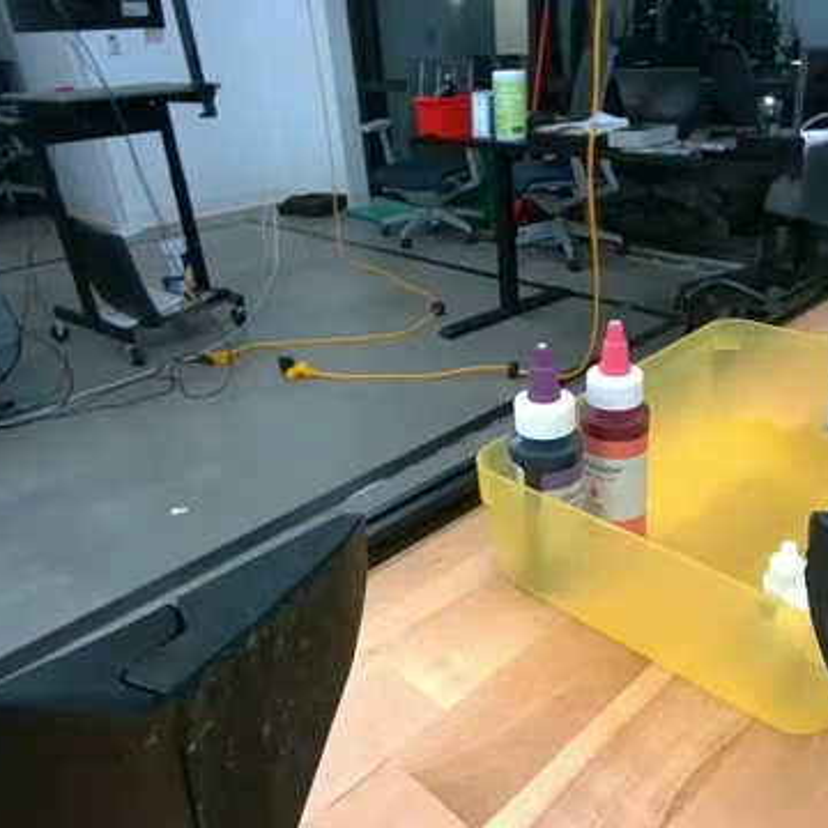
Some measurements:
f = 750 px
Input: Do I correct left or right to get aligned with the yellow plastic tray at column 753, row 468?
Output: right
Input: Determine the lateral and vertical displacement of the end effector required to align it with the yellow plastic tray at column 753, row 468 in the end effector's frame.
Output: right 133 mm and down 131 mm
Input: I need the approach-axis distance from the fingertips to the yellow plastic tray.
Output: about 331 mm
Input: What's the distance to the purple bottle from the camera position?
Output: about 336 mm
